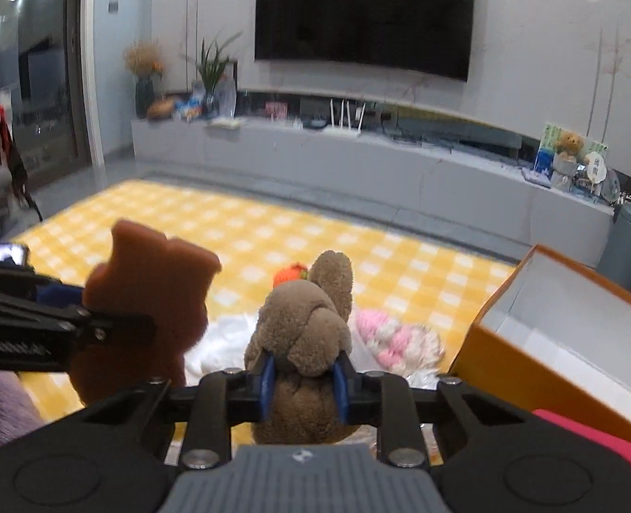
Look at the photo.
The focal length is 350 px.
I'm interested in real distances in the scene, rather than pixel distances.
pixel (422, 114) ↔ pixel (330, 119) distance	1.7 feet
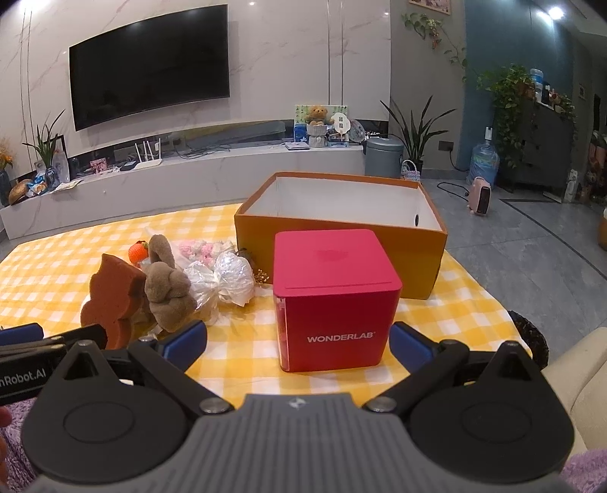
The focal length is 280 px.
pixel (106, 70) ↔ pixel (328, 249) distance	6.9 feet
